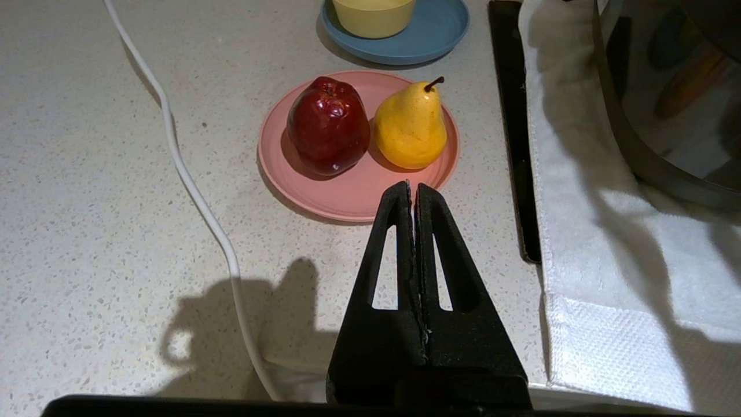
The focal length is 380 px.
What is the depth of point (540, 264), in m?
0.34
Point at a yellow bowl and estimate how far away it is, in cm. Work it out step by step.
Location: (374, 19)
Edges: (338, 19), (410, 19)
Span in pixels = 410 - 338 = 72 px
Actual span ≈ 9.3 cm
Distance from the camera = focal length · actual span / span in pixels = 380 · 9.3 / 72 = 49.1 cm
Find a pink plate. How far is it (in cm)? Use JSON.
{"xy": [340, 197], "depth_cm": 36.3}
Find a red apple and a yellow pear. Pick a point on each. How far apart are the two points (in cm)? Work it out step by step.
Red apple: at (327, 119), depth ≈ 31.3 cm
Yellow pear: at (407, 125), depth ≈ 33.6 cm
Gap across the image ≈ 6.8 cm
Depth gap = 33.6 - 31.3 = 2.3 cm
Straight-line distance = √(gap across the image² + depth gap²) = √(6.8² + 2.3²) = 7.2 cm
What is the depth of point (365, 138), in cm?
34.5
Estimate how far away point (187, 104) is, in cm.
42.6
